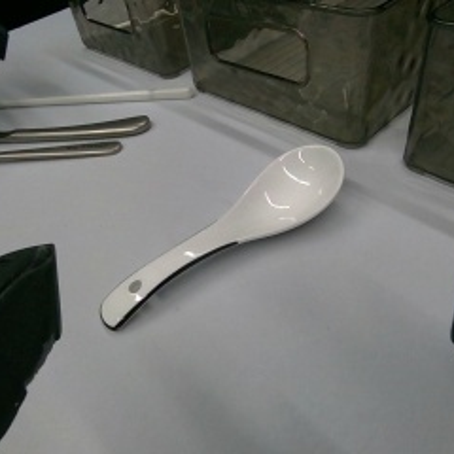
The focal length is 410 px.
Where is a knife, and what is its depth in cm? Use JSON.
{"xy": [129, 127], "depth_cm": 29.0}
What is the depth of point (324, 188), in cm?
20.0
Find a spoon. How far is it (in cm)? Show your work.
Pixel: (292, 192)
Opposite edges: (103, 303), (340, 161)
Size in the image = √((340 - 103)² + (303 - 161)²) = 276 px
Real size ≈ 12.9 cm
Distance = focal length × real size / size in the image = 410 × 12.9 / 276 = 19.2 cm
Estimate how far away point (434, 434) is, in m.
0.130
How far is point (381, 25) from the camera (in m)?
0.196
